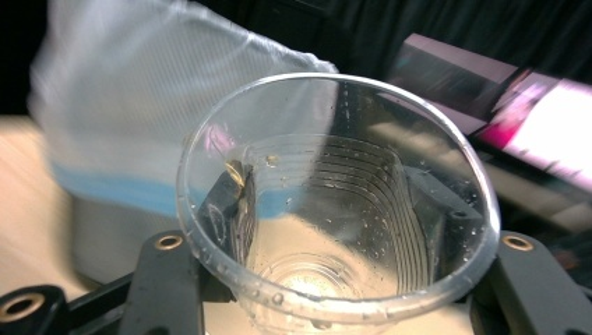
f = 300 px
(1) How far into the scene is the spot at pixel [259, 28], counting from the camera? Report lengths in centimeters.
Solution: Close to 185.4 centimeters.
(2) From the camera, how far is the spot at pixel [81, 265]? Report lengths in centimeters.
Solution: 27.8 centimeters.
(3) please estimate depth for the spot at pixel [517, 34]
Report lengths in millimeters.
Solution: Around 2041 millimeters.
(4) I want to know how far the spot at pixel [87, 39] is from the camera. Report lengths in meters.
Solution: 0.182 meters, roughly.
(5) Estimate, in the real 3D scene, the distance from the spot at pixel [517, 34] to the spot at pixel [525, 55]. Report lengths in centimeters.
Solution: Straight line: 15.8 centimeters.
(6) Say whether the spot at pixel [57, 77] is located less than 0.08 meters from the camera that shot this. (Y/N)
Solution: N
